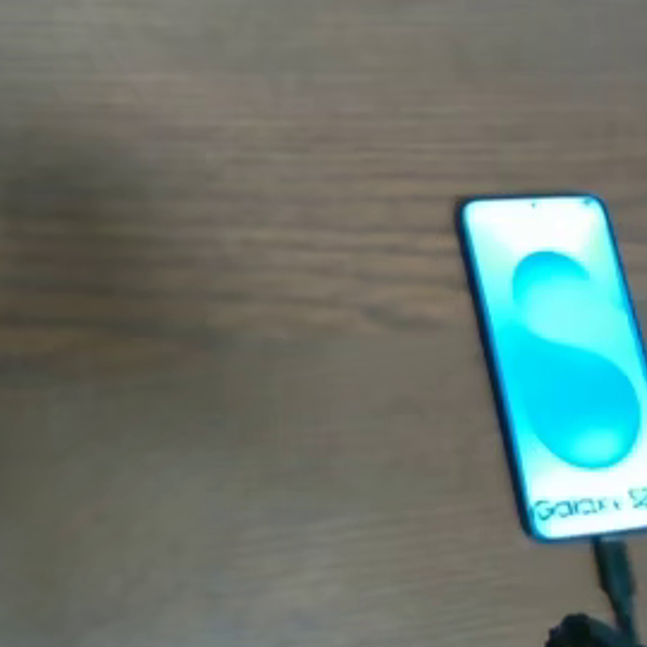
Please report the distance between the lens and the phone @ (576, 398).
Maybe 13.3 inches.
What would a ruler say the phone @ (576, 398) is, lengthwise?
It's 6.2 inches long.
